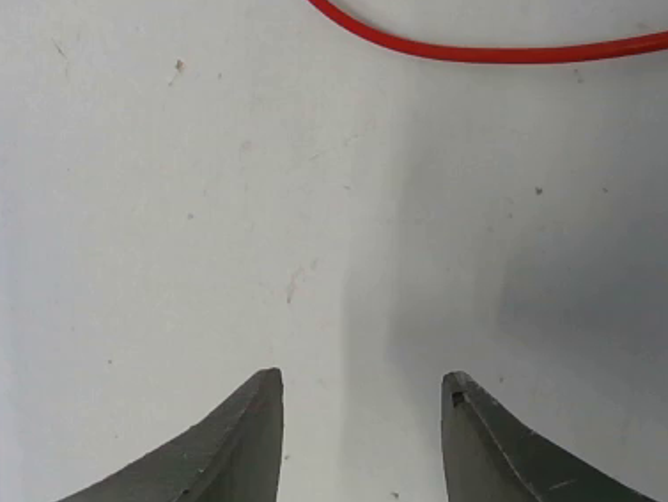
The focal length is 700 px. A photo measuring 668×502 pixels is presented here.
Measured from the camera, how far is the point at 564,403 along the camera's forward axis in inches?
5.86

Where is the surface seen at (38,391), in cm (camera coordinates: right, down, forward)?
(-12.7, 6.0, 29.8)

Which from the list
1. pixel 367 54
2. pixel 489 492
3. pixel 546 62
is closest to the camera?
pixel 489 492

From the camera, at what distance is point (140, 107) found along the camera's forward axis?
0.238 meters

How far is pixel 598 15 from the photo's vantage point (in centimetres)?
14.1

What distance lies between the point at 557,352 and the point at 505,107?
55mm

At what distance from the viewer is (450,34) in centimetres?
16.2

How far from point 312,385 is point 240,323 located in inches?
1.30

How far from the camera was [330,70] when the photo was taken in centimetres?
18.6

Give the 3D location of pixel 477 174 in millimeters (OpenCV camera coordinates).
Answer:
(33, -17, 160)

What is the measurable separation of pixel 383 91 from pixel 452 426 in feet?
0.287

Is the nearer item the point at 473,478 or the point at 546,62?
the point at 473,478

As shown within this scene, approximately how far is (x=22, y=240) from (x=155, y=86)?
0.355ft

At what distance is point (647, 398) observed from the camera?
5.40 inches

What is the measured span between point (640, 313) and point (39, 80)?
9.36 inches

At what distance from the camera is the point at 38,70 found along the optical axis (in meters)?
0.278

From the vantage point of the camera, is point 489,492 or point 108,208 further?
point 108,208

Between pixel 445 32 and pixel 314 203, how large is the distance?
5.6 centimetres

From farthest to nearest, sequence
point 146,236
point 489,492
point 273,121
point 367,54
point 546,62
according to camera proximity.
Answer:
point 146,236, point 273,121, point 367,54, point 546,62, point 489,492

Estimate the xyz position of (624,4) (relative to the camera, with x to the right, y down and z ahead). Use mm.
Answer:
(57, -48, 137)

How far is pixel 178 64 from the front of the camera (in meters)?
0.224

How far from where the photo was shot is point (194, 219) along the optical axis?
224 millimetres
